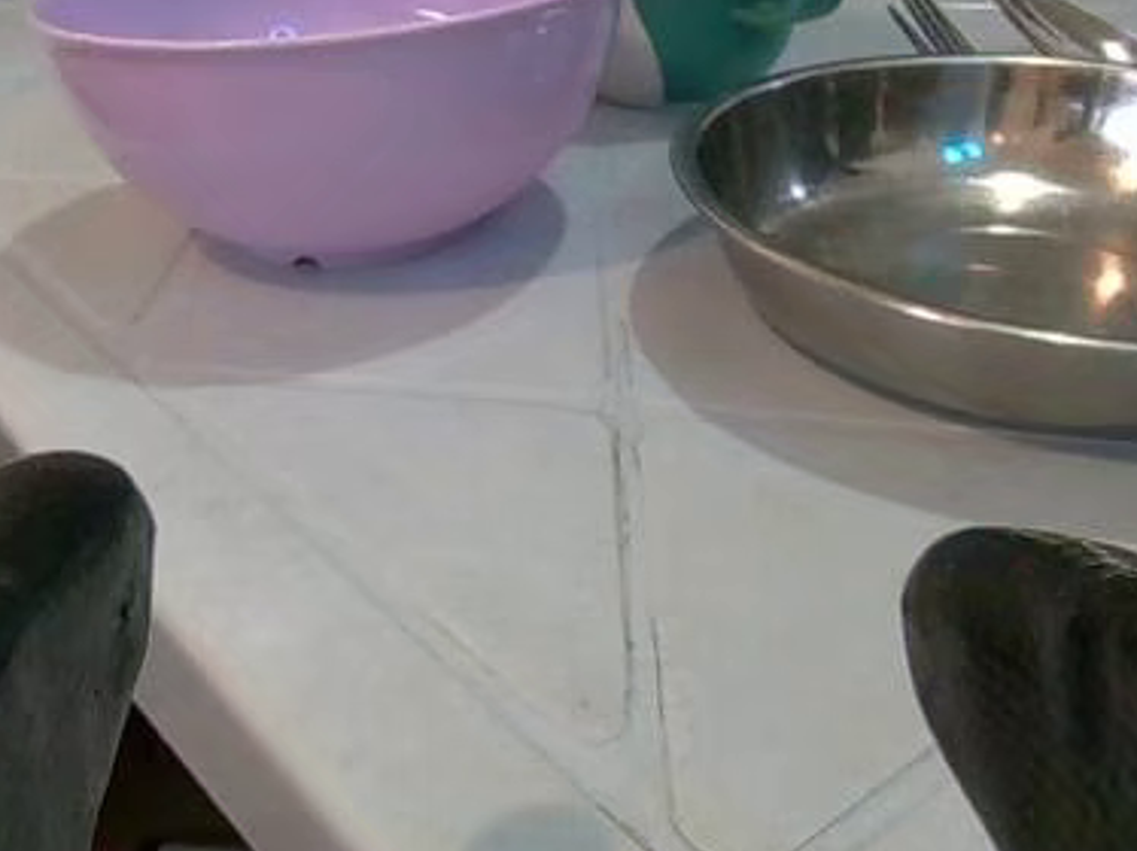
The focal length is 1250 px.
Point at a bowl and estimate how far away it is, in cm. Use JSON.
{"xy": [329, 59], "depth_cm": 24.3}
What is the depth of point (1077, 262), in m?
0.279
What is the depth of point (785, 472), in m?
0.223
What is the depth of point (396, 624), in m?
0.196
